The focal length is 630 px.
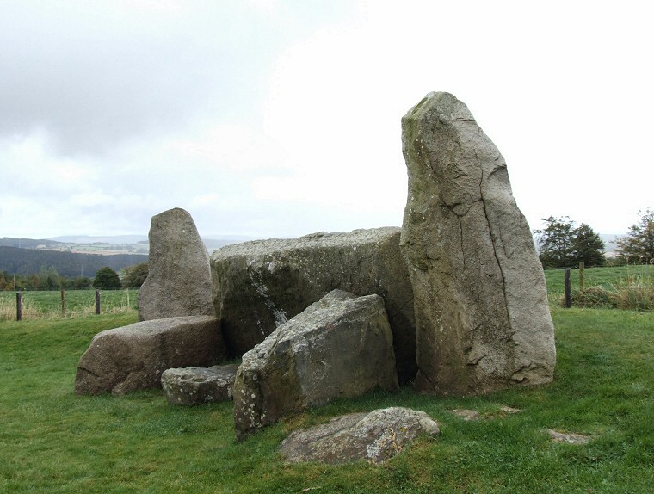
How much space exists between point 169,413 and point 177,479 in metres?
3.37

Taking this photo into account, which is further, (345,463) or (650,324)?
(650,324)

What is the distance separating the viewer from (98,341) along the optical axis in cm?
1269

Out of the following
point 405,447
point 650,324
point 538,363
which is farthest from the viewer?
point 650,324

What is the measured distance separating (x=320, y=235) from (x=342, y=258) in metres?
1.32

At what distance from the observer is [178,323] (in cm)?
1345

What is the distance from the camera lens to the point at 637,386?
823 centimetres

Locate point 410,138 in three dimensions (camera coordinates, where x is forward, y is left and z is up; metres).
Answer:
(10.05, -1.33, 1.73)

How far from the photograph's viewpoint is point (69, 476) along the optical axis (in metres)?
8.08

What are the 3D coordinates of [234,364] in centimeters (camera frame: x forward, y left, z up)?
(1290, 190, -242)

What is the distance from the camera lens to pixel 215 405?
10914 mm

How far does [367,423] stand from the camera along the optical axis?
7.43 metres

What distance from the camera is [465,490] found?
6.20m

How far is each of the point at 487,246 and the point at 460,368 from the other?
1.85 meters

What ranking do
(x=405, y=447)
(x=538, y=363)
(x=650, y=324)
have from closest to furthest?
1. (x=405, y=447)
2. (x=538, y=363)
3. (x=650, y=324)

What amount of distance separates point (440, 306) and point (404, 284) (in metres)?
1.29

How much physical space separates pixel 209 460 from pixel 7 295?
101 feet

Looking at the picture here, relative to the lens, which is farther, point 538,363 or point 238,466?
point 538,363

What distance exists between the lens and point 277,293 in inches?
504

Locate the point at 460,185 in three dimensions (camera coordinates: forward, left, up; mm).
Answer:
(9406, -2009, 924)

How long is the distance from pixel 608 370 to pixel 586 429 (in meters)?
2.43

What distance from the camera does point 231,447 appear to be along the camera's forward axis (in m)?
8.47

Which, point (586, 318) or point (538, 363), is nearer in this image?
point (538, 363)
